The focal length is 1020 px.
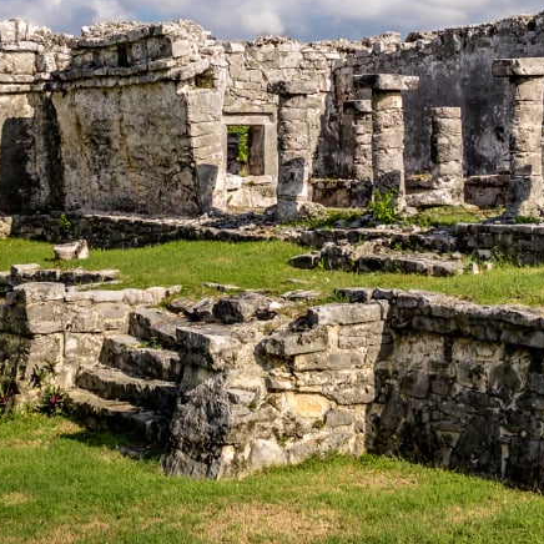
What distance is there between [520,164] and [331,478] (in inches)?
387

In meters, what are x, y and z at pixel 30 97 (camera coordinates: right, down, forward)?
(-5.97, -4.30, 24.84)

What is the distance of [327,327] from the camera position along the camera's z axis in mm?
8948

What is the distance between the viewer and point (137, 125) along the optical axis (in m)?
22.1

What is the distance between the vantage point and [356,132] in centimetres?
2478

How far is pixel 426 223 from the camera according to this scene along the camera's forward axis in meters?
16.1

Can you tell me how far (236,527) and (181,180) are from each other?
48.8 feet

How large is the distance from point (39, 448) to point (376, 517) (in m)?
3.53

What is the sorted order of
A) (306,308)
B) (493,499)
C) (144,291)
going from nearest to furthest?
(493,499) < (306,308) < (144,291)

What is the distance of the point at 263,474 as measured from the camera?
27.3 ft

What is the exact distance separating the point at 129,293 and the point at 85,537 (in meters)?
5.03

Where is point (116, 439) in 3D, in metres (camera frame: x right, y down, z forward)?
(-1.42, 1.53, 9.42)

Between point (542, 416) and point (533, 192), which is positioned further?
point (533, 192)

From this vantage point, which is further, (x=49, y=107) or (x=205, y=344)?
(x=49, y=107)

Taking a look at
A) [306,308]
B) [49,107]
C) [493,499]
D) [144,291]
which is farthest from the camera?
[49,107]

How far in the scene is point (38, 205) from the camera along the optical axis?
2509cm

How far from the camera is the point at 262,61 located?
26.4m

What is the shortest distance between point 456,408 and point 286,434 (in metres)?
1.42

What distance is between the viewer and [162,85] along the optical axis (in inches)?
830

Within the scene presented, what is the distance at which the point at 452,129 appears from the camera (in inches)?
799

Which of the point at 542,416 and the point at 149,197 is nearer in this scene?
the point at 542,416

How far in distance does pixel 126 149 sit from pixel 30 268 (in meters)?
6.86

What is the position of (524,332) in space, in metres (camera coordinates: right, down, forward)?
(1.98, 0.47, 8.14)
